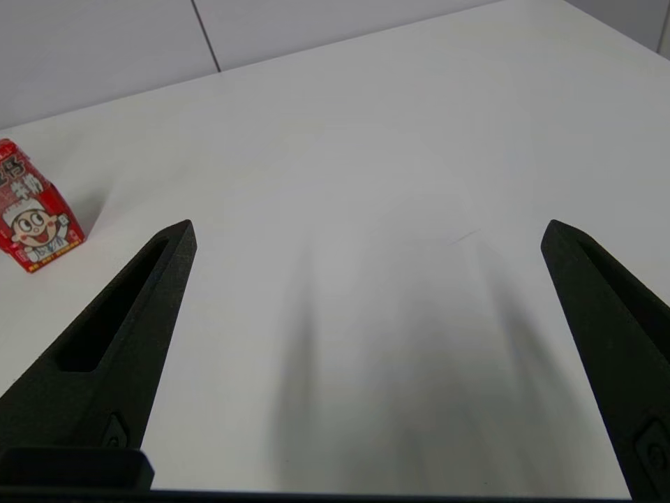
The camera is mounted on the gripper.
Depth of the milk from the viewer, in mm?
286
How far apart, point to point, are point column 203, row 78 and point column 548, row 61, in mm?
370
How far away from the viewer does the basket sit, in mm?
Not in view.
